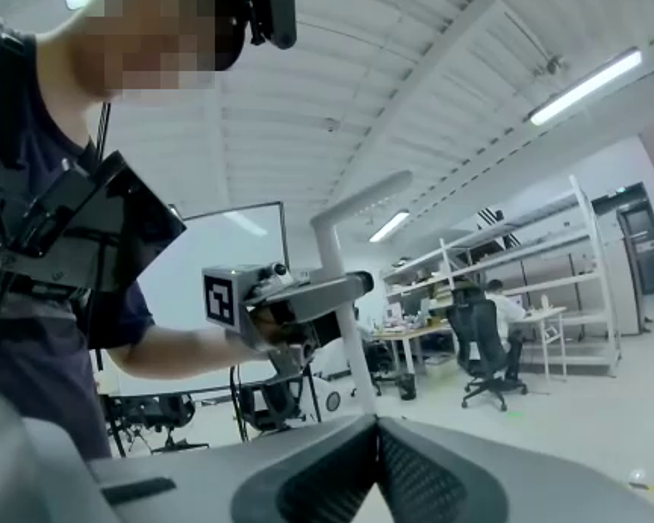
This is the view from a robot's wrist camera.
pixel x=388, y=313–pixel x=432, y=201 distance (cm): 219
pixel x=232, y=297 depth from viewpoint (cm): 24
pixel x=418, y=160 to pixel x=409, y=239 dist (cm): 219
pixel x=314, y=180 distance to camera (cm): 308
